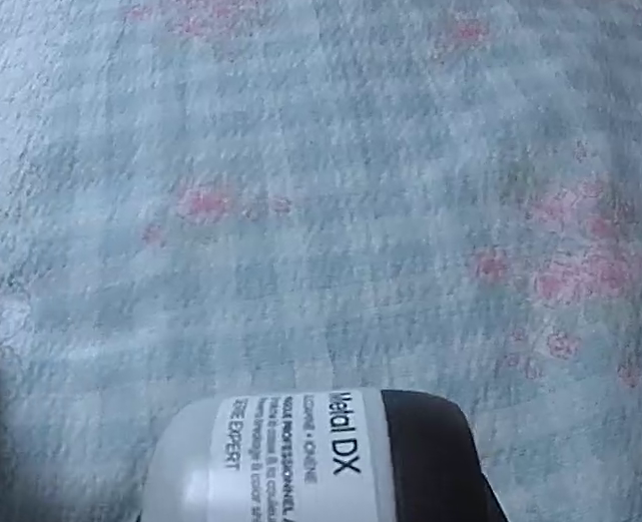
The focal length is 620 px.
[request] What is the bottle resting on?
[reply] The bottle is on a blue checked fabric with pink flowers.
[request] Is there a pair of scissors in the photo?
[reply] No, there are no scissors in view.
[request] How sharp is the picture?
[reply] Somewhat soft and grainy.
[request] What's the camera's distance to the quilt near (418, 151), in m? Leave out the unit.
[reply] 0.167
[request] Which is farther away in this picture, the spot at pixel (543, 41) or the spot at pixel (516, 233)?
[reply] spot at pixel (543, 41)
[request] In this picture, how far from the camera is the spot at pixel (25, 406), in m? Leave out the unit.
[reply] 0.127
